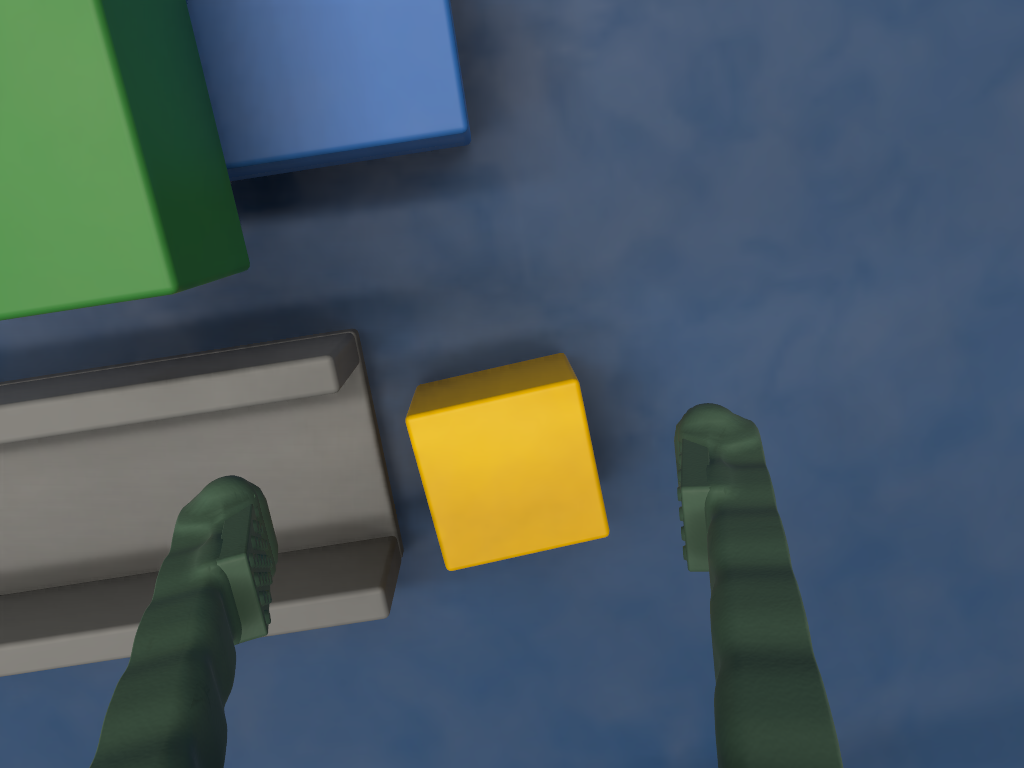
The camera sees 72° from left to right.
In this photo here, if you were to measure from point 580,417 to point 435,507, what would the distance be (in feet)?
0.181

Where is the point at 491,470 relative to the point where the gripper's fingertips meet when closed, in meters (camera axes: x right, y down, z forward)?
(0.003, 0.003, 0.053)

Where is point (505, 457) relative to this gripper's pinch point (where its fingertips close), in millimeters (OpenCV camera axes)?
(7, -1, 52)

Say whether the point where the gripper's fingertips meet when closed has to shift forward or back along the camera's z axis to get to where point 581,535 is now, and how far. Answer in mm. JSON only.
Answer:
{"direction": "forward", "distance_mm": 60}

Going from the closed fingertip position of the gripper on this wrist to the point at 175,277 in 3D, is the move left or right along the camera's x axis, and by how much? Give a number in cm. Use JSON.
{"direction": "left", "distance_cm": 6.1}

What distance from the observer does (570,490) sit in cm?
22.7

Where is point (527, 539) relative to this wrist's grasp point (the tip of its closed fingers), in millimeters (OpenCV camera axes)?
(14, 26, 60)

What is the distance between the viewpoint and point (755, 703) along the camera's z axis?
0.078 m

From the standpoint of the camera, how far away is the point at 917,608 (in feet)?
0.953

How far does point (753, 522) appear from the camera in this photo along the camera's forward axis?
0.117 m

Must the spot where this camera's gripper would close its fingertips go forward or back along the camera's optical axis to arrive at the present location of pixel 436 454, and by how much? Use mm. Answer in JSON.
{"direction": "forward", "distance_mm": 51}

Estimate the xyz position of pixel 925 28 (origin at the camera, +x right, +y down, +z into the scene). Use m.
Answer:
(0.137, -0.117, 0.232)

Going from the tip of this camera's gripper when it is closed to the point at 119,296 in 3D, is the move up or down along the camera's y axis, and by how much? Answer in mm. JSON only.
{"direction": "up", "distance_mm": 43}

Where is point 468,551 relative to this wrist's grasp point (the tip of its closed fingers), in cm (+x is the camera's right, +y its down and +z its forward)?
(-0.5, 3.0, 6.0)

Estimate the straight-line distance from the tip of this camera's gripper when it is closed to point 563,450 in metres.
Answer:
0.058

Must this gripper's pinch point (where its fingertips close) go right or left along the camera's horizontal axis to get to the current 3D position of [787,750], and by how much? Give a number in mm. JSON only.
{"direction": "right", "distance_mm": 37}

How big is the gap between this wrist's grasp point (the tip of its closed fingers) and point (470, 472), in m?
0.053

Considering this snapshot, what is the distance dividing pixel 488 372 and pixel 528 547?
0.062 m

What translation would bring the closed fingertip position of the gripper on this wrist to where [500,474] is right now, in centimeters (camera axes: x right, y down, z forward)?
(0.5, 0.4, 5.3)

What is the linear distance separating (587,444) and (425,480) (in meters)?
0.053
